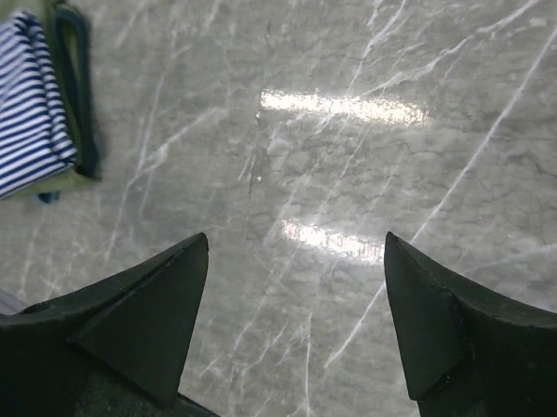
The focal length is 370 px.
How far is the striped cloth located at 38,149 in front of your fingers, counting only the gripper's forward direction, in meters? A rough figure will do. 0.20 meters from the fingertips.
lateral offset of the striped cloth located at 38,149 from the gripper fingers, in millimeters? It comes to 278 millimeters to the left.
